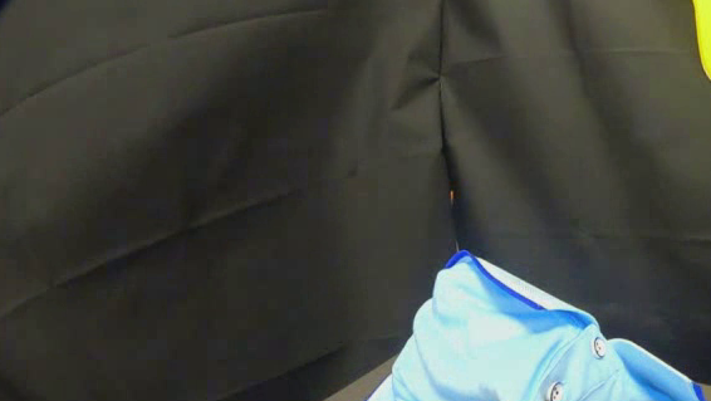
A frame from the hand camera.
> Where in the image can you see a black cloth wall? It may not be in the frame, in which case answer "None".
(227, 153)
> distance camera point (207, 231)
Roughly 69.1 cm.
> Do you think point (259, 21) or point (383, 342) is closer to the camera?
Point (259, 21).
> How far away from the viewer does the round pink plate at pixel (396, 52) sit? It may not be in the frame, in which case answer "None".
None
